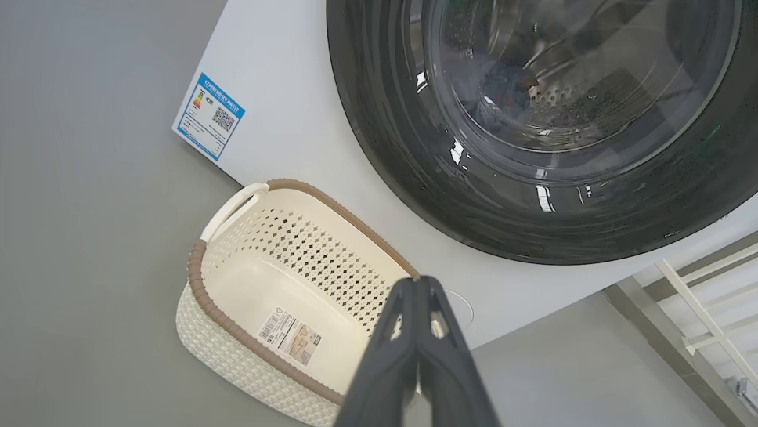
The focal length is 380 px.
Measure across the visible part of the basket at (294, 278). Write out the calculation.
Physical size ≈ 23.1 cm
Opposite edges: (235, 384), (337, 203)
Apparent size = √((337 − 235)² + (384 − 203)²) = 208 px
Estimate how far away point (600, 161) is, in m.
0.430
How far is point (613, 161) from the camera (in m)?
0.424
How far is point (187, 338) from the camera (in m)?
0.383
